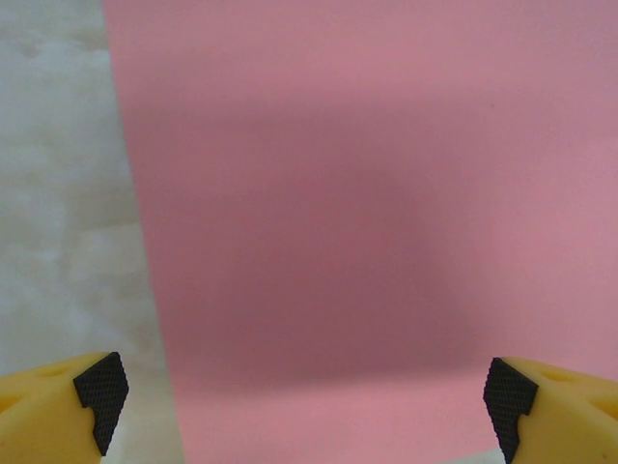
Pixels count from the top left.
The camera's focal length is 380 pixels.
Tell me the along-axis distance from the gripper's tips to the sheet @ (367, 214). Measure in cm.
Roughly 4.5 cm.
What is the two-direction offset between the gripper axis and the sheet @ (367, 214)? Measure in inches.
Right 0.8 in, up 0.9 in.
